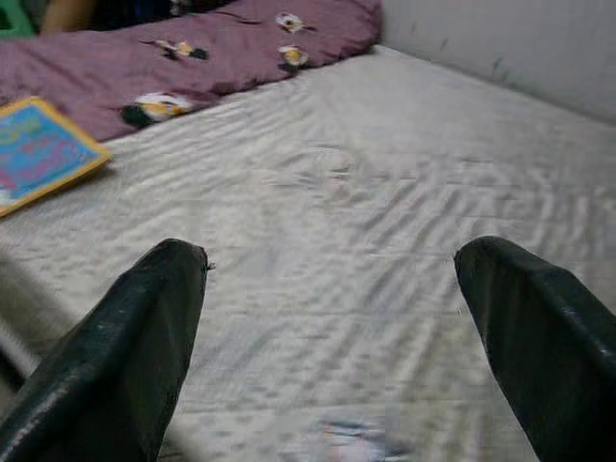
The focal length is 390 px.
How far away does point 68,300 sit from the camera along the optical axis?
0.399 meters

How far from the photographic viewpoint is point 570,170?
2.692 ft

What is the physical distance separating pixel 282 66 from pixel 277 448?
89.8cm

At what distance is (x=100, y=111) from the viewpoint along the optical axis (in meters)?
0.665

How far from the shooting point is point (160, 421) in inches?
2.86

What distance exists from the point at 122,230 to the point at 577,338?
1.646 ft

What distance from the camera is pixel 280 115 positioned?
2.660 ft

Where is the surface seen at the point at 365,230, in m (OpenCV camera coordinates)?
(0.083, 0.004, 0.558)

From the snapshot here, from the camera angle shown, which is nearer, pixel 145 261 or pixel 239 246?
pixel 145 261

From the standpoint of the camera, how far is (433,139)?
2.740 feet

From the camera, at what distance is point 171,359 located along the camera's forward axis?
7.7cm

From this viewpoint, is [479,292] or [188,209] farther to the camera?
[188,209]

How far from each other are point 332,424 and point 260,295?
15.5 cm

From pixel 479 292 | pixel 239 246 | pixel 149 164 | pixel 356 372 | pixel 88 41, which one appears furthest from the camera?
pixel 88 41

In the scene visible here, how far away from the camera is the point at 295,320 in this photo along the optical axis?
1.372ft

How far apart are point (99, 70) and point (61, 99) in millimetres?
173

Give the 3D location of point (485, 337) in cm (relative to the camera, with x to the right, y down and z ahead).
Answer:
(4.2, 2.6, 9.2)

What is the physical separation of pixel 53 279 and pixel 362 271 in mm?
347

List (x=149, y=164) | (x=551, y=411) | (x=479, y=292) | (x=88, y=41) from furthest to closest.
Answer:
(x=88, y=41), (x=149, y=164), (x=479, y=292), (x=551, y=411)

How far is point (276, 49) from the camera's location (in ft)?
3.430

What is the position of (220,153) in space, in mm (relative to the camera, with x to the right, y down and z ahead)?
(-145, -126, 662)

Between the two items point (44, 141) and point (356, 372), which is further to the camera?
point (44, 141)

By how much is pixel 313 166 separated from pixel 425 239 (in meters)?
0.230
